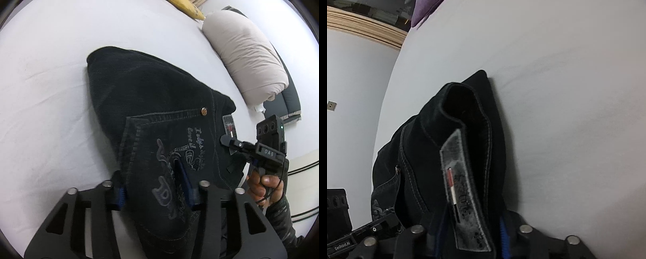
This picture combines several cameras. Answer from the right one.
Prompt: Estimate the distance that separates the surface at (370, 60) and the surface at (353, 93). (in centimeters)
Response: 55.3 centimeters

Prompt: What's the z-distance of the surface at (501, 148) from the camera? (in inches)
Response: 4.5 inches

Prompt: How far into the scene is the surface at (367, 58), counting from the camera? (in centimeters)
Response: 137.5 centimeters

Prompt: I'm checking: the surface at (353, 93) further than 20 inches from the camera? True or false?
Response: True

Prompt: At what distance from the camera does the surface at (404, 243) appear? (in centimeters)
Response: 5.7 centimeters

